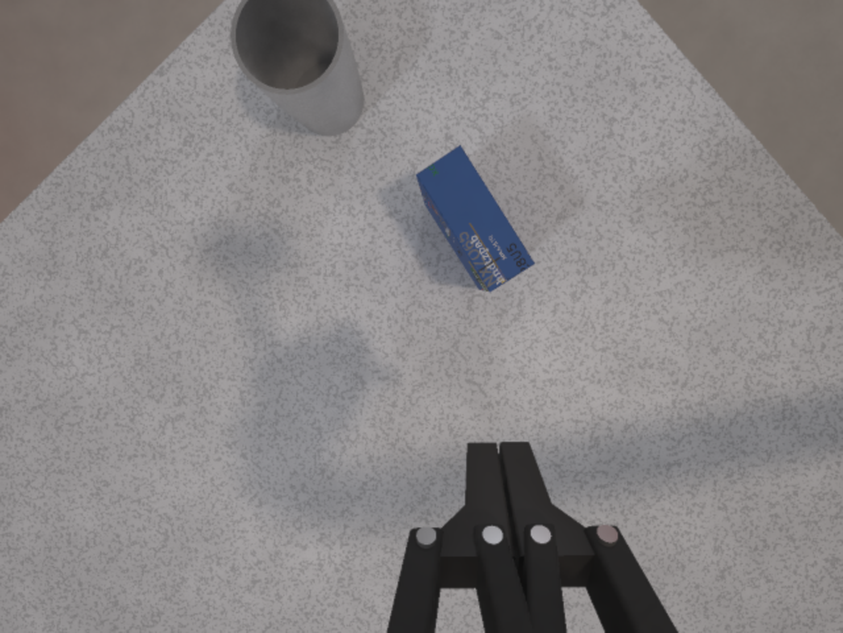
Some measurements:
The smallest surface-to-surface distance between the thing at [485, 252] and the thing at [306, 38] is 83 mm.
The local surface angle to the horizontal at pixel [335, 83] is 88 deg.
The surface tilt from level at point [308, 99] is 89 deg.
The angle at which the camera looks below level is 85 deg.
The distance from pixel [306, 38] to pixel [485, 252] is 222 mm.
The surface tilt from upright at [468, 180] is 90 deg.
